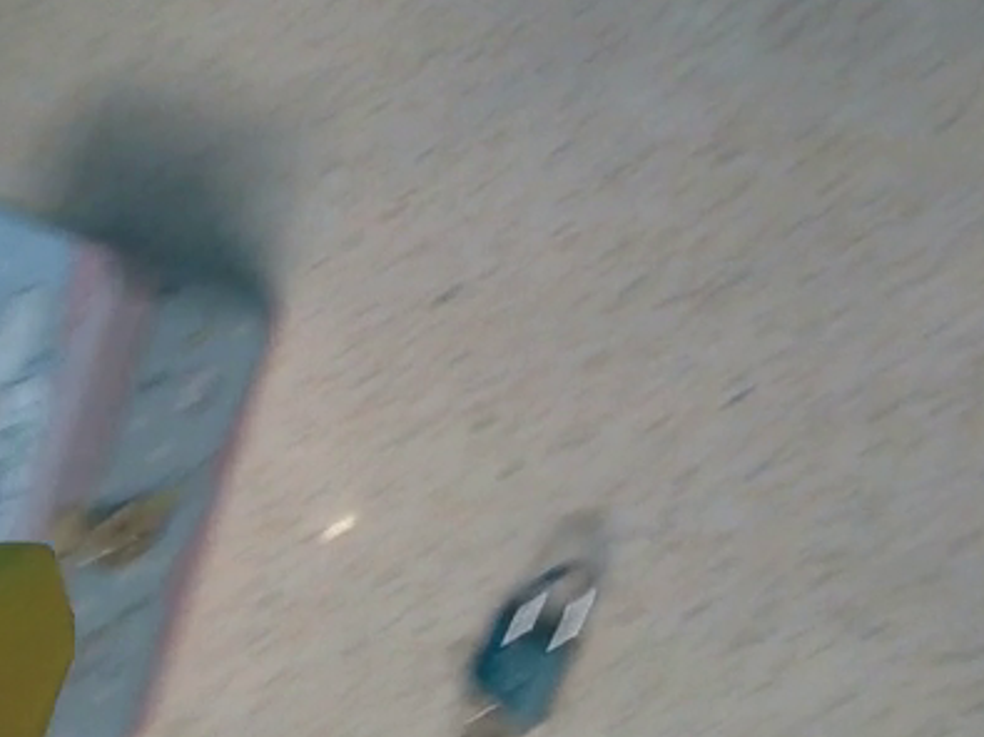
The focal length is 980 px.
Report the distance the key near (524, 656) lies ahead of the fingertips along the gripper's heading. Close to 12.9 cm.
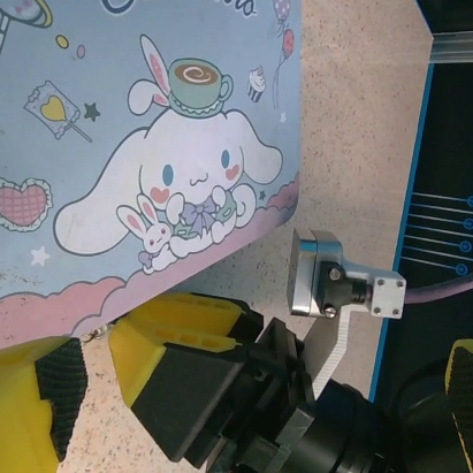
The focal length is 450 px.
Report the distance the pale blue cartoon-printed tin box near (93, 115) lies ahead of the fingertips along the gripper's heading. Close to 6.7 cm.
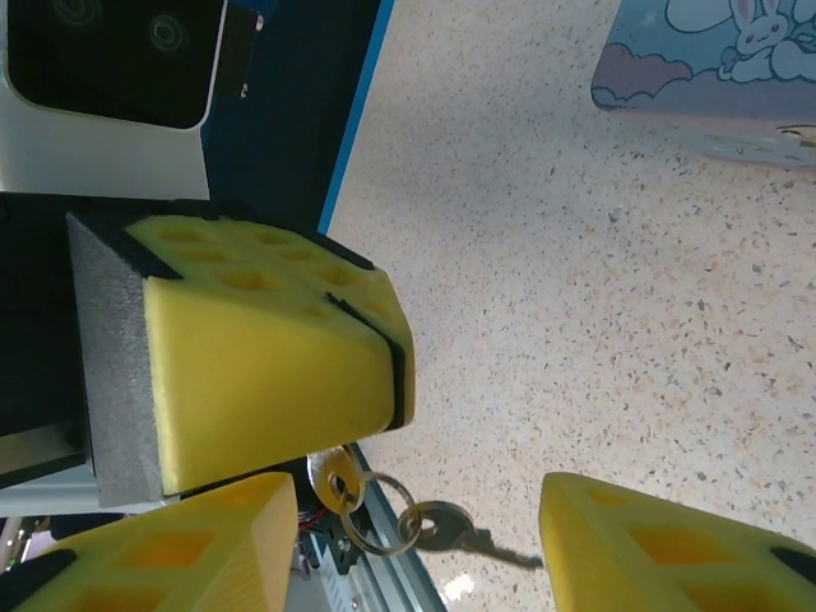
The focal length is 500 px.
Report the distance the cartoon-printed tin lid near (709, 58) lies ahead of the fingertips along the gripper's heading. Close to 11.0 cm.
